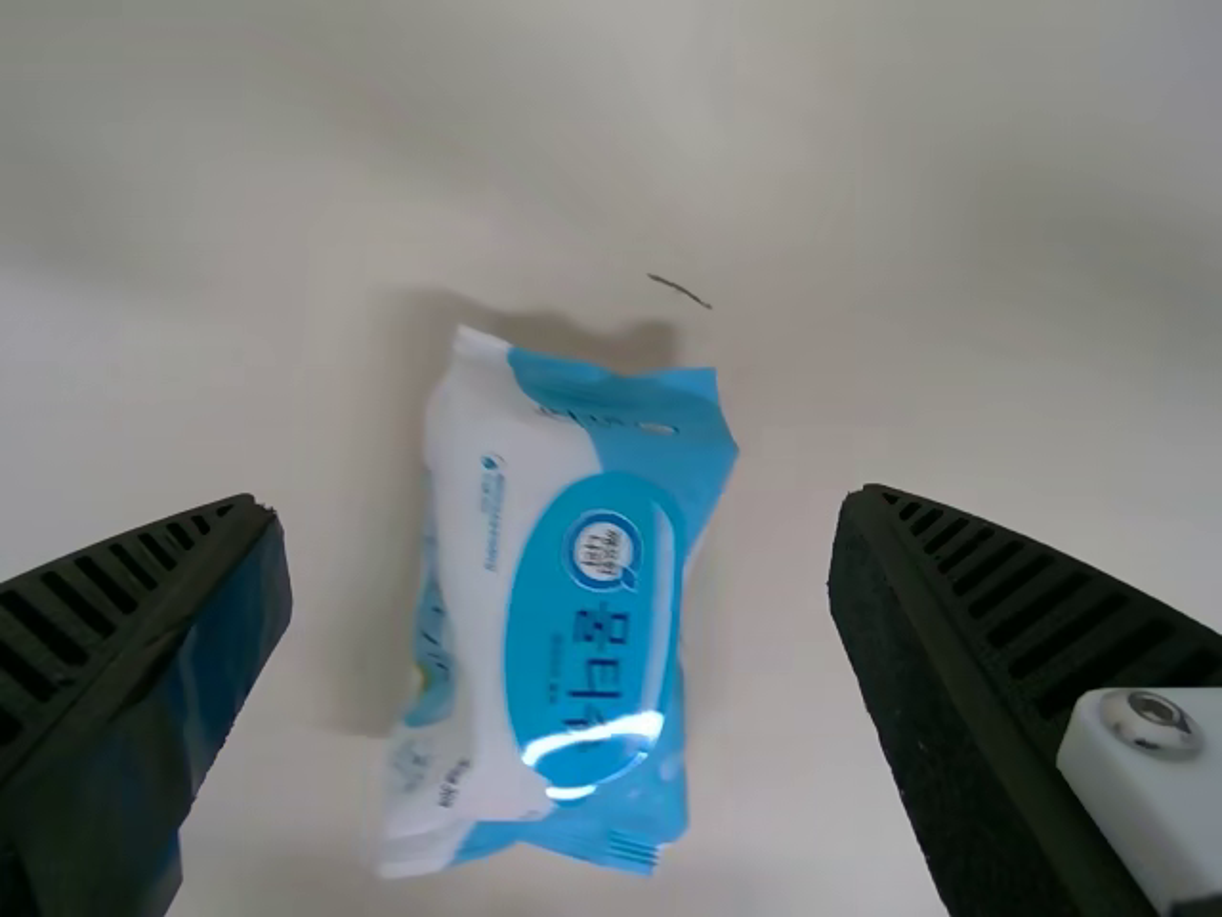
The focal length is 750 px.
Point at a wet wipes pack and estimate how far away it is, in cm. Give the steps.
Pixel: (579, 476)
Edge pixels: (535, 842), (589, 364)
Size in pixels = sqrt((589 - 535)^2 + (842 - 364)^2) = 481 px
Physical size: about 13.1 cm
Depth = focal length * physical size / size in pixels = 750 * 13.1 / 481 = 20.4 cm
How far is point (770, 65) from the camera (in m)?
0.244
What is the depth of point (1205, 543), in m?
0.330
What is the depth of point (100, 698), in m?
0.072
